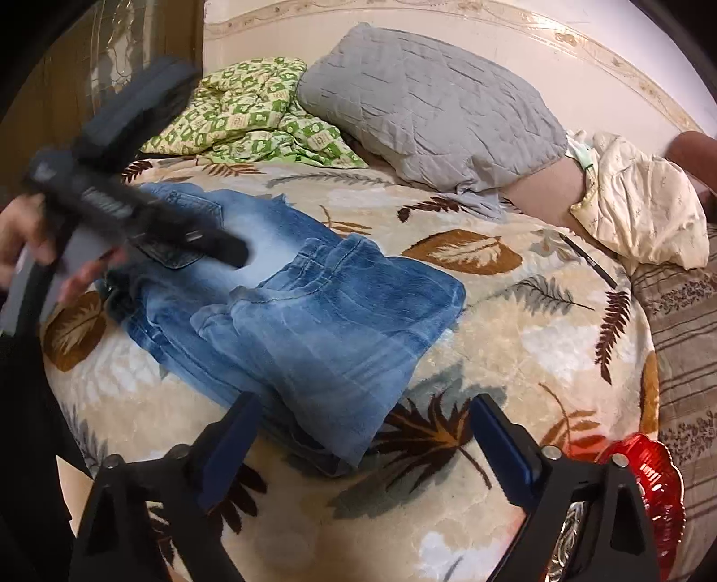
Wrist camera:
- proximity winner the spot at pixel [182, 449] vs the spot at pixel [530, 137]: spot at pixel [182, 449]
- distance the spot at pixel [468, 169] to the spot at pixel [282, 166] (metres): 0.351
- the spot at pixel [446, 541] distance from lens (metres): 0.127
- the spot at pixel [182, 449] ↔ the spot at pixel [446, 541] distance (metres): 0.165
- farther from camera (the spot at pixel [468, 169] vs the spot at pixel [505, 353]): spot at pixel [468, 169]
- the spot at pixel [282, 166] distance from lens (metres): 0.473
